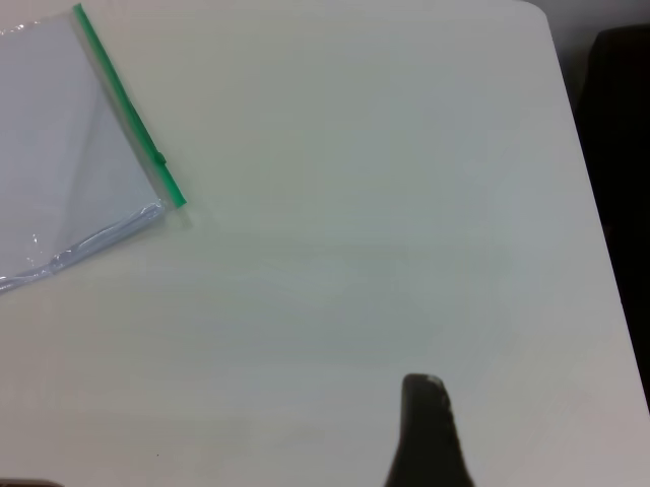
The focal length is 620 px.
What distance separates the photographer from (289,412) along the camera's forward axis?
0.465 metres

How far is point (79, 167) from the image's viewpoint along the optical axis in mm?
572

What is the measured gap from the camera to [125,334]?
490mm

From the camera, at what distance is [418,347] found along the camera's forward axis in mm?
498

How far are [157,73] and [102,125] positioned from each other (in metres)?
0.085

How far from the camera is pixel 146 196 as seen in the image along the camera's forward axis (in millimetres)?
560

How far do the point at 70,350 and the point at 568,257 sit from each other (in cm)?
42.5

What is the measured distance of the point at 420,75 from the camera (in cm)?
66.3

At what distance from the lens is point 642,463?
1.511 feet

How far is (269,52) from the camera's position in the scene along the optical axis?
66.8 cm

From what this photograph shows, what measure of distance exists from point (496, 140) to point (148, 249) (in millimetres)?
352

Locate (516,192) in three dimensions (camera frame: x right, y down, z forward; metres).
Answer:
(0.186, -0.054, 0.587)

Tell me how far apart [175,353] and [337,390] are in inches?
5.11

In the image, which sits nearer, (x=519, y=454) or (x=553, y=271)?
(x=519, y=454)

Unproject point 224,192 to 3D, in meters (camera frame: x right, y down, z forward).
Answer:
(-0.087, -0.052, 0.568)

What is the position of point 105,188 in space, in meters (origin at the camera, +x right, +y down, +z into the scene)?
(-0.194, -0.055, 0.562)

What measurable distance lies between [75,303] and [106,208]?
0.095 m

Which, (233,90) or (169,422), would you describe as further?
(233,90)

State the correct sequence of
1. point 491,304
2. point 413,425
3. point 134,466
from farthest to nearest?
point 491,304 → point 134,466 → point 413,425

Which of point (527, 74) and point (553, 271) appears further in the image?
point (527, 74)

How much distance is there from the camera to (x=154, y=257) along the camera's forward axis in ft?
1.732

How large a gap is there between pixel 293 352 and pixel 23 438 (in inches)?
7.97

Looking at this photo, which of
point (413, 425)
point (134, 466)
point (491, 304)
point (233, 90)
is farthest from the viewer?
point (233, 90)
